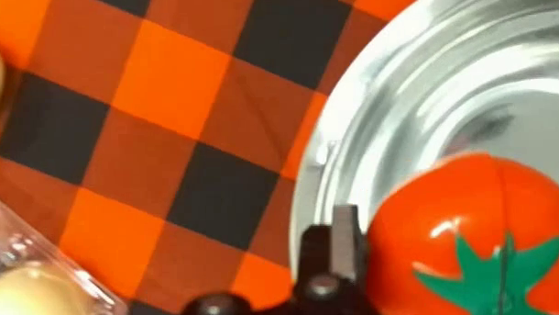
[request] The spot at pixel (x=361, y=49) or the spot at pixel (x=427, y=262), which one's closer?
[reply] That's the spot at pixel (x=427, y=262).
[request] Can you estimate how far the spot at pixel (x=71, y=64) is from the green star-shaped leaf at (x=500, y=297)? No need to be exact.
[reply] That's roughly 23 cm.
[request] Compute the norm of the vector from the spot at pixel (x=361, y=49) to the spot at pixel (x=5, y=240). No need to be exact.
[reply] About 18 cm.
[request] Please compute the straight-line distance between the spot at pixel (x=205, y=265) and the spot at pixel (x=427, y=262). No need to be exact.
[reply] About 18 cm, straight-line.
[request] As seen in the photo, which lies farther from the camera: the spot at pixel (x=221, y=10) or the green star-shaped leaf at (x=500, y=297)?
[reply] It's the spot at pixel (x=221, y=10).
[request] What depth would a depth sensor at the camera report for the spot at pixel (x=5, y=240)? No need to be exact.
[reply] 32 cm from the camera.
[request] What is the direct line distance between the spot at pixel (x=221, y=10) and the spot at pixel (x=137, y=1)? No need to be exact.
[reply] The distance is about 4 cm.
